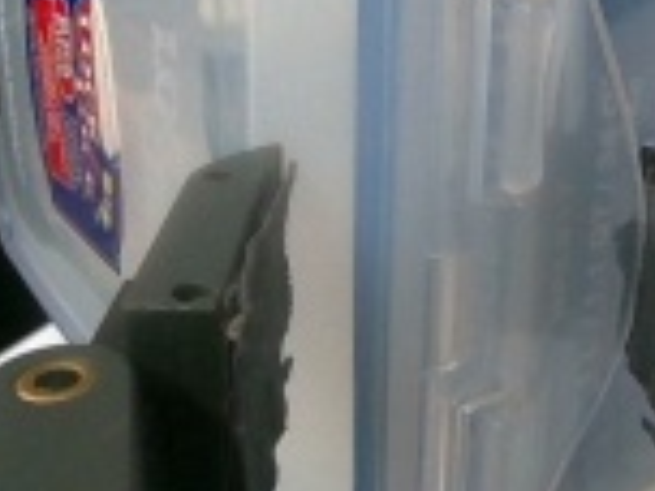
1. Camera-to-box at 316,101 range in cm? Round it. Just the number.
10
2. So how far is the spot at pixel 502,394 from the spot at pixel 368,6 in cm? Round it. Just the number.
4
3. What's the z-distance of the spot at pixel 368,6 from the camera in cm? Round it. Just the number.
8
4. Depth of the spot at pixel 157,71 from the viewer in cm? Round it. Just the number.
16
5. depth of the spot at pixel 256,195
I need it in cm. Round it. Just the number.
9
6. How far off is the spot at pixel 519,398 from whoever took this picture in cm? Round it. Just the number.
10
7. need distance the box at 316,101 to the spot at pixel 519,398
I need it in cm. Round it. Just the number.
4
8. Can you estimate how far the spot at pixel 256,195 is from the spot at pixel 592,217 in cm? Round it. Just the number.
4
